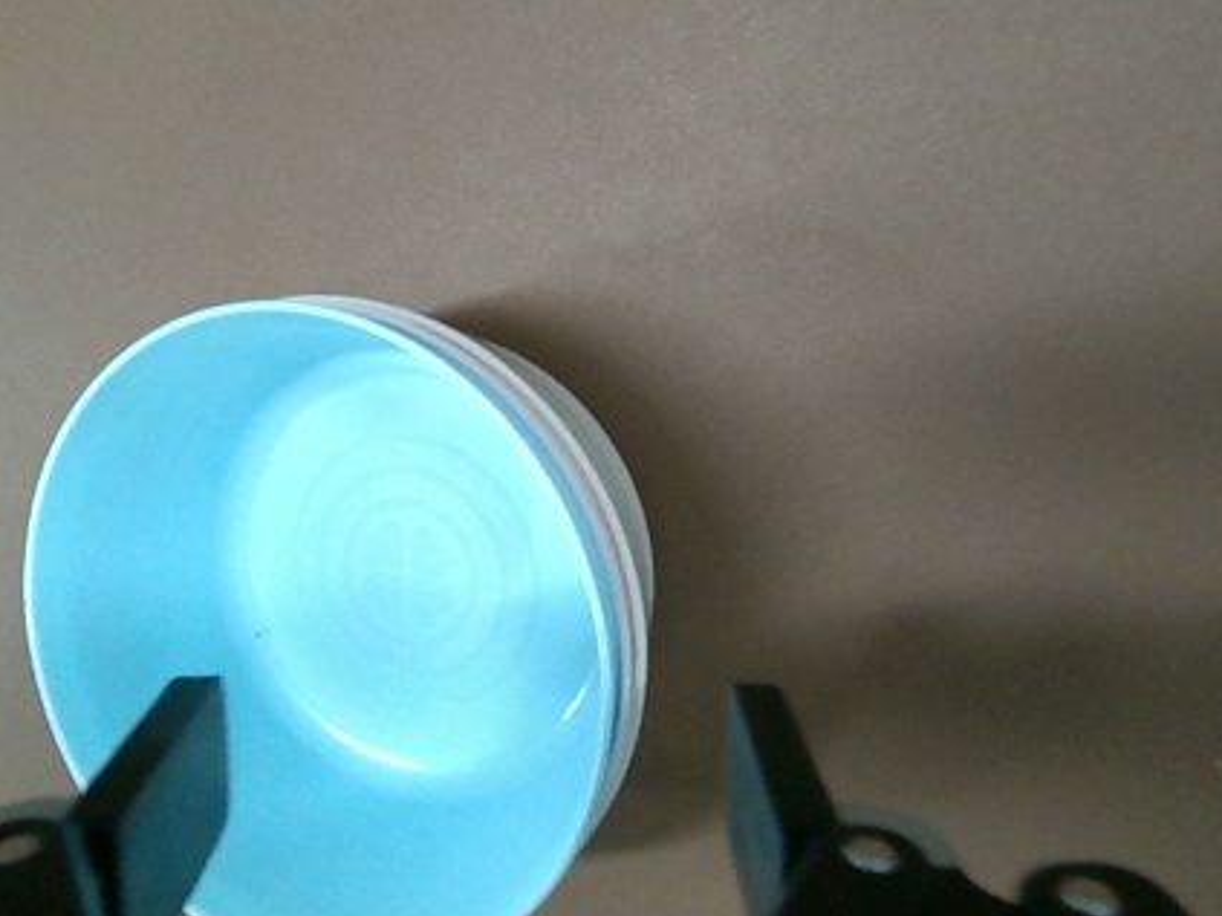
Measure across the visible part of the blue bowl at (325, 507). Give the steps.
Real span ≈ 11.4 cm
Edges: (30, 640), (645, 640)
Span in the image = 645 − 30 = 615 px
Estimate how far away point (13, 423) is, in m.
0.292
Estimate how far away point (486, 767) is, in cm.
22.9
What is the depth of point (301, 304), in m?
0.193
